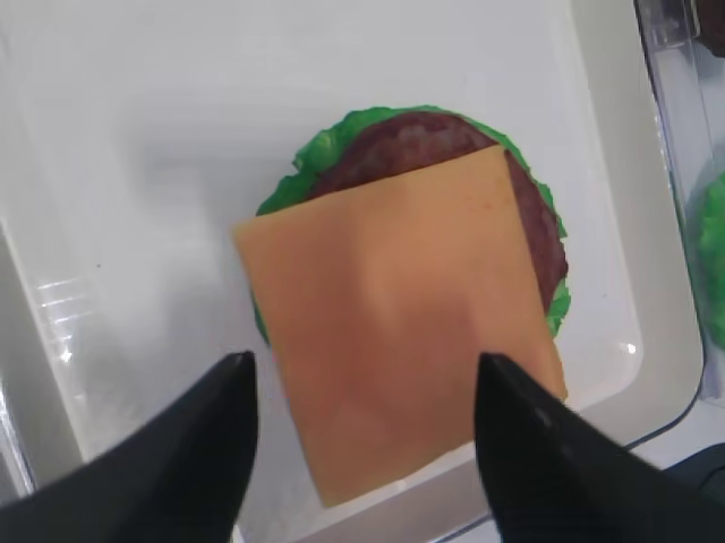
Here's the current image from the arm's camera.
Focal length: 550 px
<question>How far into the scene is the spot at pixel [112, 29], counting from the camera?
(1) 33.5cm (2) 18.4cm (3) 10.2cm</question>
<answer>(2)</answer>
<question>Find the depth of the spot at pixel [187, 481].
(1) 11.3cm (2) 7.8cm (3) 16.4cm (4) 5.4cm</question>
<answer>(2)</answer>
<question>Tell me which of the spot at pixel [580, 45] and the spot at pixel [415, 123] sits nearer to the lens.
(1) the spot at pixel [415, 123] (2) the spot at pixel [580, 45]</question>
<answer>(1)</answer>
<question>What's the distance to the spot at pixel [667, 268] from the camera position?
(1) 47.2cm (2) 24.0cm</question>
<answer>(2)</answer>
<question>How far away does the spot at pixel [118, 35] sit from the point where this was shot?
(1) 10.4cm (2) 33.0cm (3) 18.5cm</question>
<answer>(3)</answer>
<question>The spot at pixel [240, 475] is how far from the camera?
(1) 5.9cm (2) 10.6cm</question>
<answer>(2)</answer>
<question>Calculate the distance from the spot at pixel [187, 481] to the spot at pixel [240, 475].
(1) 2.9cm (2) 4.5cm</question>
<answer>(1)</answer>
